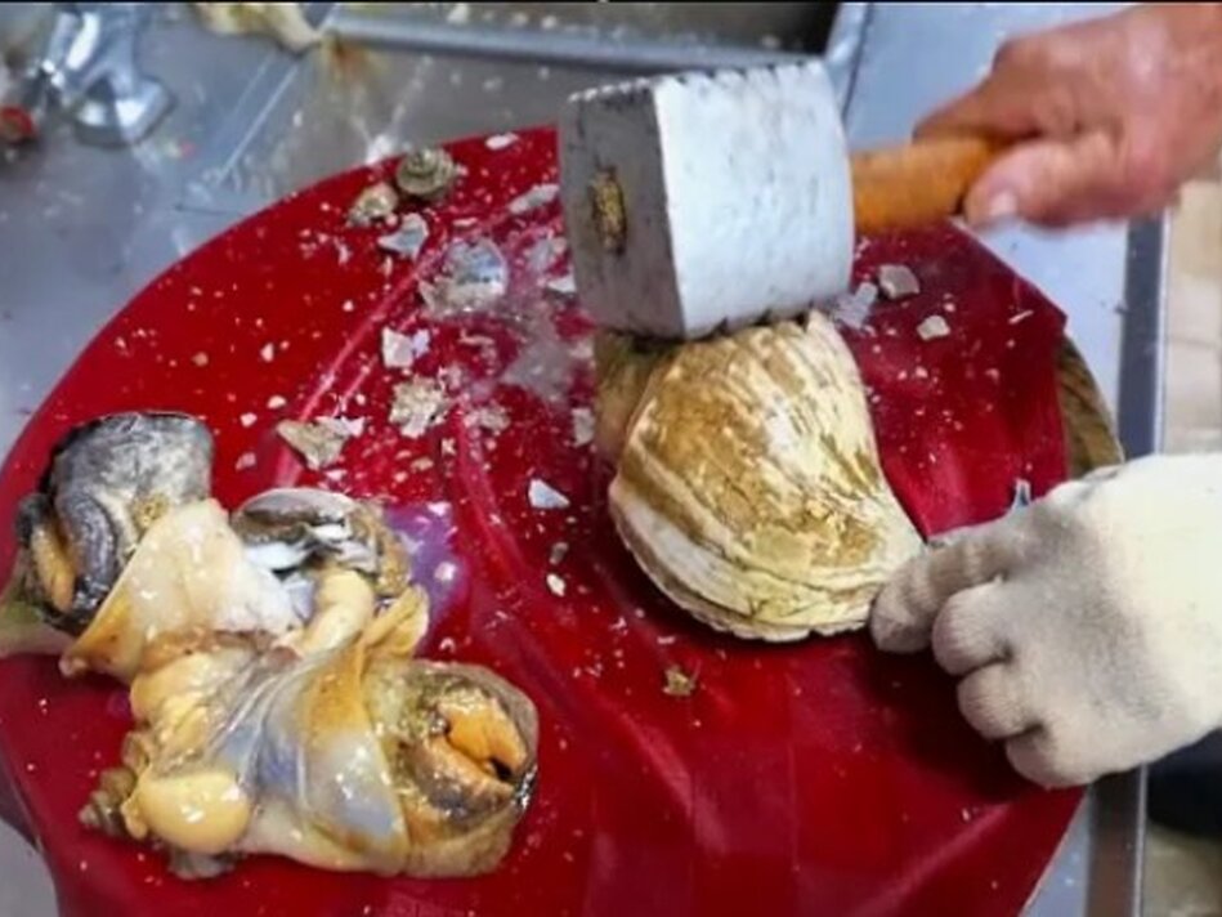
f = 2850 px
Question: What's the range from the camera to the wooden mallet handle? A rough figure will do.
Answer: 126 cm

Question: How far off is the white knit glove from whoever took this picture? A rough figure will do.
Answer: 113 cm

